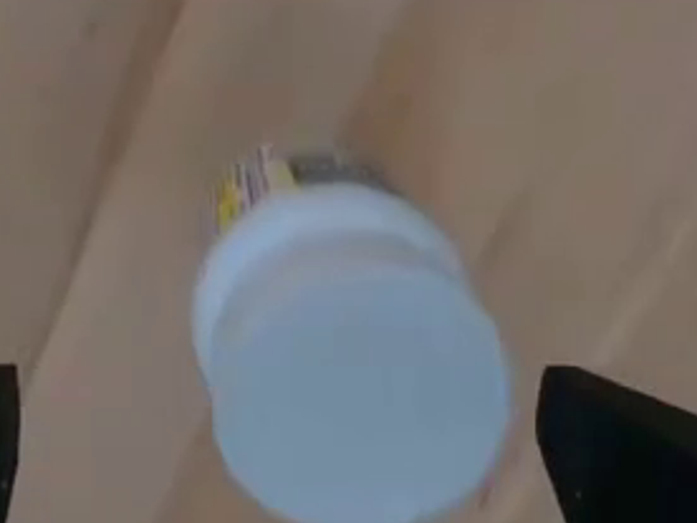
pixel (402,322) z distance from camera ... 118 millimetres
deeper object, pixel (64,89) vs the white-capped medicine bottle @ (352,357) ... Pixel (64,89)
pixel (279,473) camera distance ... 122 millimetres
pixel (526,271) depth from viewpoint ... 220 millimetres
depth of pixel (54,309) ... 203 millimetres
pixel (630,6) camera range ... 202 millimetres
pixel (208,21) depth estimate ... 187 millimetres
